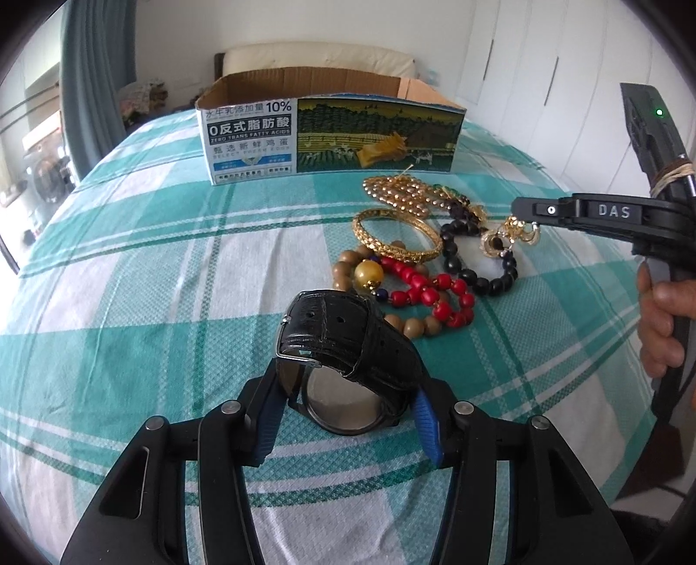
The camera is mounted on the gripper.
What is the distance between the camera and the green checked bedspread at (130, 304)? If it isn't there, say None.
Answer: 0.134 metres
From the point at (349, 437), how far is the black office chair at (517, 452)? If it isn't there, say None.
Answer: None
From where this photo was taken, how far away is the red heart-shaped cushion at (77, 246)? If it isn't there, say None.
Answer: None
How far off is the point at (322, 353) from whoever took this picture?
Answer: 0.080 metres
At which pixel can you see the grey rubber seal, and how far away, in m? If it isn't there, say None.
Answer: None
